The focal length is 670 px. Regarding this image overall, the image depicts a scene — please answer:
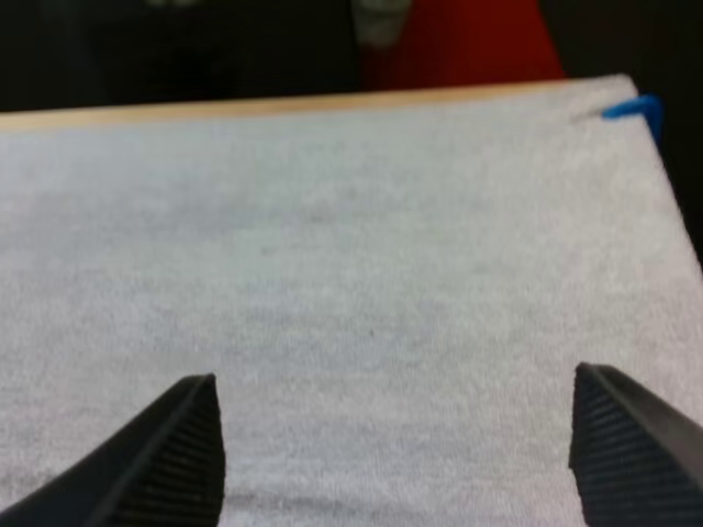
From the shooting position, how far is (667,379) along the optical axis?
0.393 m

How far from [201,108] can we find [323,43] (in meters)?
0.205

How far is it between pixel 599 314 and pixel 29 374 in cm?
38.9

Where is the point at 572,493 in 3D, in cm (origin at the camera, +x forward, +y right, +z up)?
(34.9, 11.0, -11.4)

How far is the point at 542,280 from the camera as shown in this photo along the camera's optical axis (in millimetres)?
470

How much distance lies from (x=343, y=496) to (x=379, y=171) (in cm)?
32.3

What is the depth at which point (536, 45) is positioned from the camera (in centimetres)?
92.4

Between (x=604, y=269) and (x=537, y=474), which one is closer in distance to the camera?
(x=537, y=474)

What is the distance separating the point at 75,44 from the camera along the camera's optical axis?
85.1 centimetres

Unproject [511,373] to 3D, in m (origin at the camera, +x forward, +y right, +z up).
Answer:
(0.412, 0.093, -0.062)

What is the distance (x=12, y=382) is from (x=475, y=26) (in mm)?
739

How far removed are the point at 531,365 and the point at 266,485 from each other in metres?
0.174

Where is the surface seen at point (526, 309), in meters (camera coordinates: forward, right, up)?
(0.452, 0.113, -0.024)

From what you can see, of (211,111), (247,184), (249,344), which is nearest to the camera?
(249,344)

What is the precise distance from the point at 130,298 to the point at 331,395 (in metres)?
0.195

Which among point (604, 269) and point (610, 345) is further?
point (604, 269)

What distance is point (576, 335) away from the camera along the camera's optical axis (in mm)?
428

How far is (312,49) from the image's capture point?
86.3cm

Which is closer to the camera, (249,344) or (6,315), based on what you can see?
(249,344)

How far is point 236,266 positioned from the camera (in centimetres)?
52.9

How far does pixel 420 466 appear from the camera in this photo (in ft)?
1.222

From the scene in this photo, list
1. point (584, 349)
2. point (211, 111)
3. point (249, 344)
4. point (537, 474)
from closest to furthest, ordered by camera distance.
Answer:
point (537, 474) → point (584, 349) → point (249, 344) → point (211, 111)

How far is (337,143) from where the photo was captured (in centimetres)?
65.3
